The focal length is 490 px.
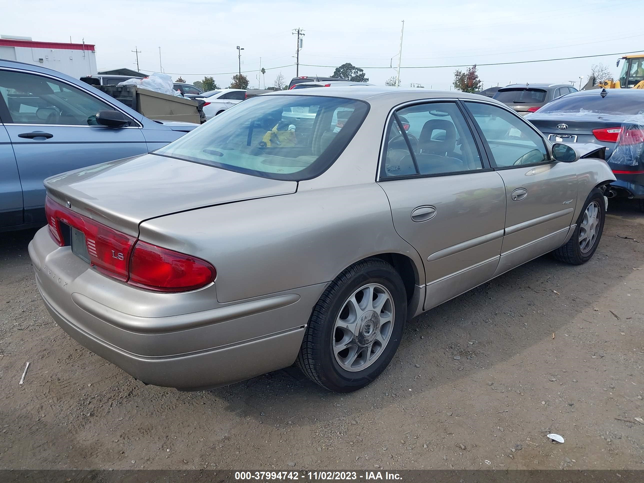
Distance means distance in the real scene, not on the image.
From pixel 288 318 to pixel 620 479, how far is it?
157 cm

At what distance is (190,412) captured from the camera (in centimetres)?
244

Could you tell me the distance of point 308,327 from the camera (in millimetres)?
2281

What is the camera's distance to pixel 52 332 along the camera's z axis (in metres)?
3.10

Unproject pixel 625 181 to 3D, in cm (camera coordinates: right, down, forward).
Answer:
(352, -70, 570)

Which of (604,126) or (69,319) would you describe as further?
(604,126)

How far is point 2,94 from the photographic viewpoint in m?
4.00

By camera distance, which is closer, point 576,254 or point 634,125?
point 576,254

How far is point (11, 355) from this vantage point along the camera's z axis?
2.84 m

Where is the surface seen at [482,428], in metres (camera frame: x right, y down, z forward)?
(0.78, 0.91, 2.37)

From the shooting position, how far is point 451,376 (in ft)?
9.18

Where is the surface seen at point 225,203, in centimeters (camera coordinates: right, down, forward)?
(-41, -16, 206)

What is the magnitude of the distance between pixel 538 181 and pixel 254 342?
251 cm

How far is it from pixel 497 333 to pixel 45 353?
9.34 feet

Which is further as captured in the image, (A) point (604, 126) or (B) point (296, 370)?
(A) point (604, 126)

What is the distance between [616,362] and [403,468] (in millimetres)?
1700

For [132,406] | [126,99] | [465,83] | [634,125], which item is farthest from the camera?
[465,83]

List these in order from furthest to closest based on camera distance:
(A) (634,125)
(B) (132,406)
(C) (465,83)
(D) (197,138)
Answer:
(C) (465,83)
(A) (634,125)
(D) (197,138)
(B) (132,406)

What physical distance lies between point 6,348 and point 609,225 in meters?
6.25

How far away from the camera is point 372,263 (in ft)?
8.11

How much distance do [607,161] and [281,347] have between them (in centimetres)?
516

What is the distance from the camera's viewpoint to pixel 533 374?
2832mm

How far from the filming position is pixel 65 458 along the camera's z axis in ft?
6.93
